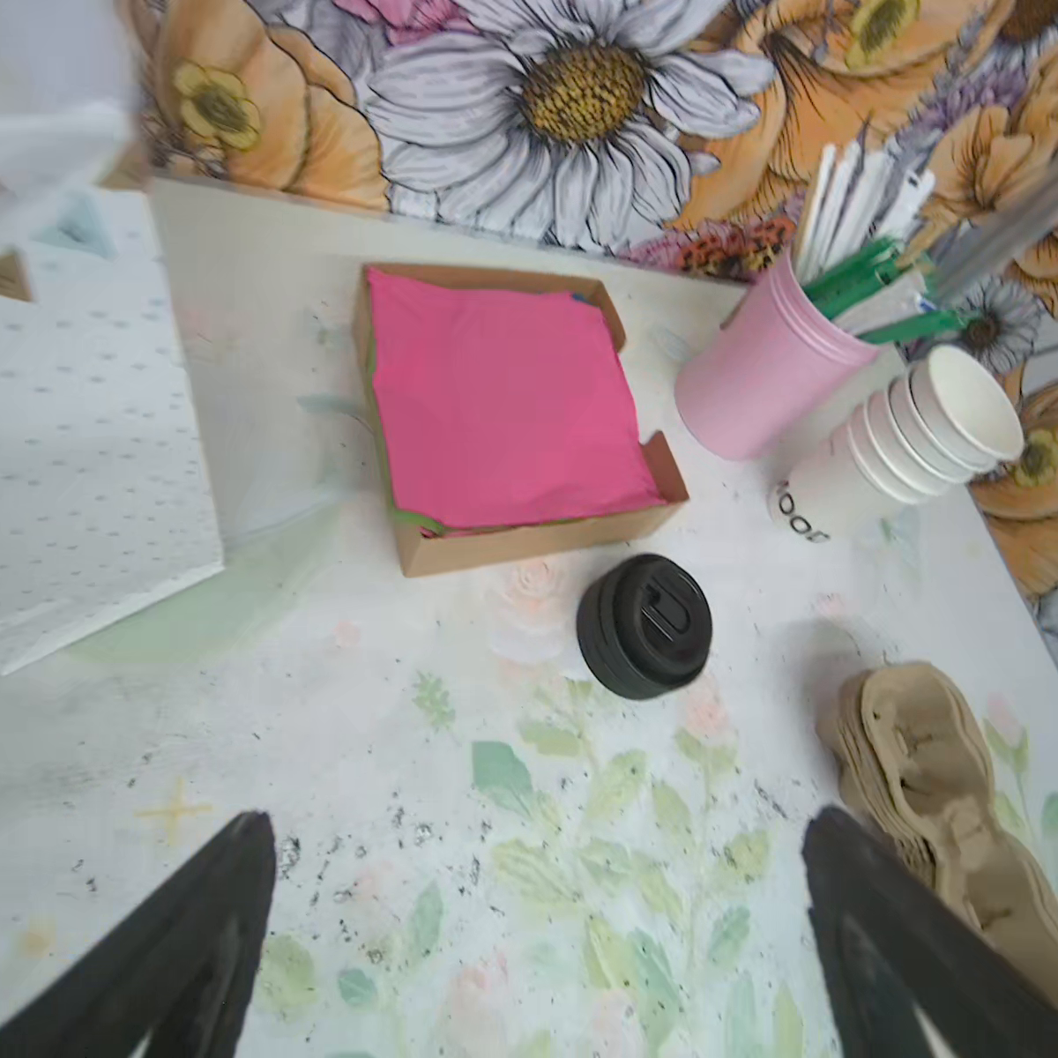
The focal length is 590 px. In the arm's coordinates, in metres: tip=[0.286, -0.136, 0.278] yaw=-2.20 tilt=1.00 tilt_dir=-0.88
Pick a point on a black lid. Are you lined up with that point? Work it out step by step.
Black lid: at (643, 627)
Spot straight below the gripper: (364, 847)
Offset right in the image ~ 0.155 m
Offset up in the image ~ 0.119 m
Image right, in the arm's axes = (cos(yaw), sin(yaw)) = (cos(-2.20), sin(-2.20)) = (-0.589, -0.808)
Image up, in the arm's axes = (-sin(yaw), cos(yaw)) = (0.808, -0.589)
Move = offset right * image right + offset up * image up = 0.155 * (-0.589, -0.808) + 0.119 * (0.808, -0.589) = (0.005, -0.195) m
New position = tip + move = (0.286, -0.136) + (0.005, -0.195) = (0.291, -0.331) m
Distance to move = sqrt(0.005**2 + (-0.195)**2) = 0.195 m
Lined up (within 0.02 m)? 0.195 >= 0.02, so no
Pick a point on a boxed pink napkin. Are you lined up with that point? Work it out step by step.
Boxed pink napkin: at (507, 404)
Spot straight below the gripper: (364, 847)
Offset right in the image ~ 0.061 m
Offset up in the image ~ 0.270 m
Image right, in the arm's axes = (cos(yaw), sin(yaw)) = (cos(-2.20), sin(-2.20)) = (-0.589, -0.808)
Image up, in the arm's axes = (-sin(yaw), cos(yaw)) = (0.808, -0.589)
Move = offset right * image right + offset up * image up = 0.061 * (-0.589, -0.808) + 0.270 * (0.808, -0.589) = (0.182, -0.208) m
New position = tip + move = (0.286, -0.136) + (0.182, -0.208) = (0.468, -0.344) m
Distance to move = sqrt(0.182**2 + (-0.208)**2) = 0.276 m
Lined up (within 0.02 m)? 0.276 >= 0.02, so no
